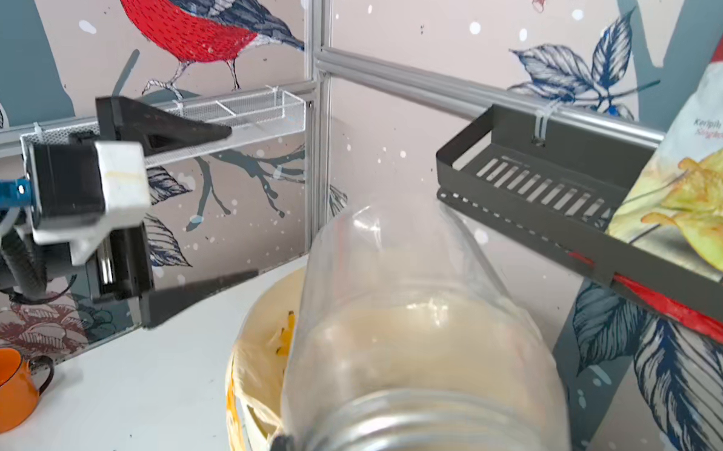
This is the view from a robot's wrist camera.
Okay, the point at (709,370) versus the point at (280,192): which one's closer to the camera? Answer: the point at (709,370)
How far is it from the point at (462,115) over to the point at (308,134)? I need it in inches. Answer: approx. 14.2in
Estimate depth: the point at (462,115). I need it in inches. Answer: approx. 26.0in
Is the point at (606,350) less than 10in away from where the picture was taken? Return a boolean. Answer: false
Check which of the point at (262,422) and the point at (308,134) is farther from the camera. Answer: the point at (308,134)
